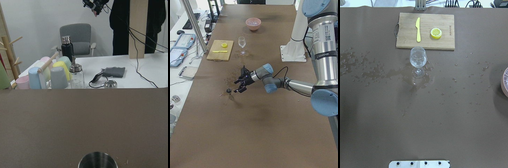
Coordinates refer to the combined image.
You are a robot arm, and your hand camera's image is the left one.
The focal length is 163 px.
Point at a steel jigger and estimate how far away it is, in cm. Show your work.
Pixel: (97, 160)
Opposite edges: (81, 159), (113, 159)
Size in pixels = 113 - 81 = 32 px
Actual size ≈ 6.7 cm
Distance = focal length × actual size / size in pixels = 163 × 6.7 / 32 = 34.1 cm
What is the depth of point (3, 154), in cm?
37.9
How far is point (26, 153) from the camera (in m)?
0.373
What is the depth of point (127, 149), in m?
0.348
